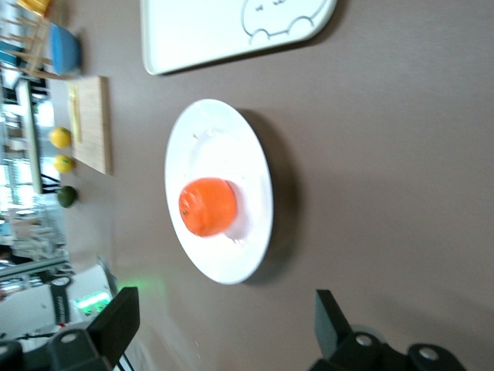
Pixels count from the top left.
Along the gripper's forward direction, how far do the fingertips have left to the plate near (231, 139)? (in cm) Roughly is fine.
21 centimeters
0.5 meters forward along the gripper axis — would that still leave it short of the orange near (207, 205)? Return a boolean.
false
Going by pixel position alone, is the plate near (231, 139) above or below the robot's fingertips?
above
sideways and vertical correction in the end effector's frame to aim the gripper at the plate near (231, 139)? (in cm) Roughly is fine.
1 centimeter left, 9 centimeters up
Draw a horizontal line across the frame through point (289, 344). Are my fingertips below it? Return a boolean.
false
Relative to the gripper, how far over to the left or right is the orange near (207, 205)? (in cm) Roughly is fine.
4 centimeters left
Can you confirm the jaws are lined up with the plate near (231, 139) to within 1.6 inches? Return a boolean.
false
